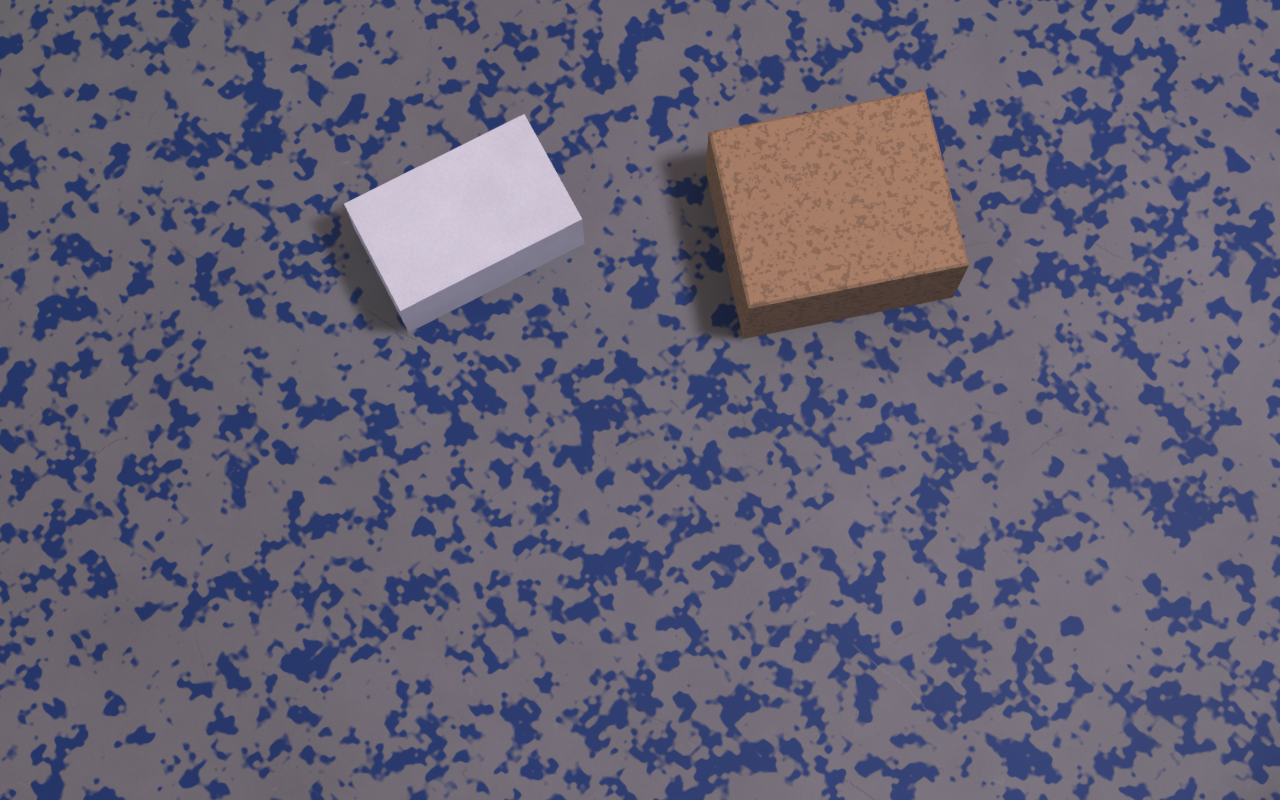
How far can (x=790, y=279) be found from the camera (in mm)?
632

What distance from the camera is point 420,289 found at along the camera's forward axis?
0.643 m

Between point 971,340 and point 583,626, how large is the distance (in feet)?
0.482

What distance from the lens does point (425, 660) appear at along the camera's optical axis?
2.105 feet

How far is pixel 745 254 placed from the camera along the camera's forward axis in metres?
0.634

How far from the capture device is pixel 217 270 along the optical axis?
0.670 meters

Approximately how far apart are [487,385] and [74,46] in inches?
6.79

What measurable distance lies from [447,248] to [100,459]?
0.405 feet

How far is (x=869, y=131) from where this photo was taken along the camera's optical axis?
64.3cm

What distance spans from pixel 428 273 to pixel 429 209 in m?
0.020

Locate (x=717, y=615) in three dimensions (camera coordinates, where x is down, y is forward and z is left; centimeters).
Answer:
(6.4, 64.4, -2.3)

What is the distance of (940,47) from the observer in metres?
0.687

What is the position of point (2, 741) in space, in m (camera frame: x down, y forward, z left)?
(0.100, 0.636, 0.187)

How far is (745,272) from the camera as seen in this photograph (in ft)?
2.075
